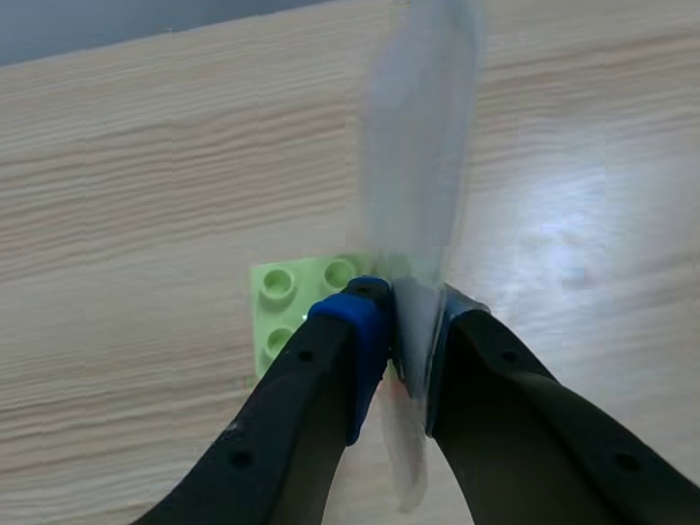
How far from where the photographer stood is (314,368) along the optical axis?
88mm

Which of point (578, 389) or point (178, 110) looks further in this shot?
point (178, 110)

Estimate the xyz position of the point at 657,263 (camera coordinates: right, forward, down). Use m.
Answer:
(0.127, 0.218, 0.000)

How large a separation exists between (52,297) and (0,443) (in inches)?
2.57

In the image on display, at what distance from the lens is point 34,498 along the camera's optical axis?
20.1 cm

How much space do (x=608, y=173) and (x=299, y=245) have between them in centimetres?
14.3

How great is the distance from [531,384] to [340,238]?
0.164 m

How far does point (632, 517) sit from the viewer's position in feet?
0.185

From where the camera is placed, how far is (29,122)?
296 millimetres

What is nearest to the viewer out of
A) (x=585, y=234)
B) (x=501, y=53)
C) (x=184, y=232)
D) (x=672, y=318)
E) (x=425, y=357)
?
(x=425, y=357)

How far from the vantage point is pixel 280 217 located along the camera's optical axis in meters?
0.248

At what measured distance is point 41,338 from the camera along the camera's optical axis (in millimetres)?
233

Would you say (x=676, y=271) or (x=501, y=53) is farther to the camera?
(x=501, y=53)

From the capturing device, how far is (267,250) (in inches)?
9.46

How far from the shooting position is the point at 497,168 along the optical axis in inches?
9.77

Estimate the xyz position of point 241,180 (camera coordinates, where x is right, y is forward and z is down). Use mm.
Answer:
(-53, 260, -40)

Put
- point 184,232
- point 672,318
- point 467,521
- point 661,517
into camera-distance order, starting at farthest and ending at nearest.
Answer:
1. point 184,232
2. point 672,318
3. point 467,521
4. point 661,517

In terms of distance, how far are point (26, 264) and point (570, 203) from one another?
0.833 feet

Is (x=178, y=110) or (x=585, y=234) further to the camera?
(x=178, y=110)

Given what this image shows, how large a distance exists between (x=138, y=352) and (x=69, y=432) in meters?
0.041

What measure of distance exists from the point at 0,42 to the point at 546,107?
0.467 m

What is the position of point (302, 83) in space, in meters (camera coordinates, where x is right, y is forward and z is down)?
(-0.025, 0.286, -0.095)

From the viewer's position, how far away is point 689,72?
26.3 centimetres
